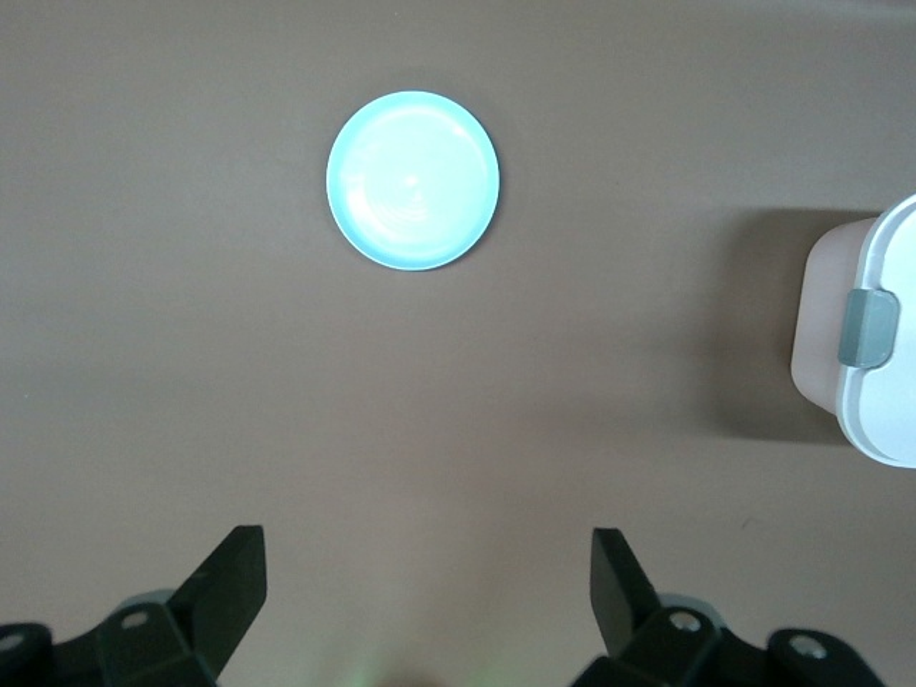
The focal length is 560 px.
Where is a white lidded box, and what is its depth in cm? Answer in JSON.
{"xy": [873, 345], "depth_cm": 45.5}
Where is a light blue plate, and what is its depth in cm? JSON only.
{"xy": [411, 182], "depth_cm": 60.2}
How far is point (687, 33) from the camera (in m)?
0.569
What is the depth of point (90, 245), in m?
0.640
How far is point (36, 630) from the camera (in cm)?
10.0
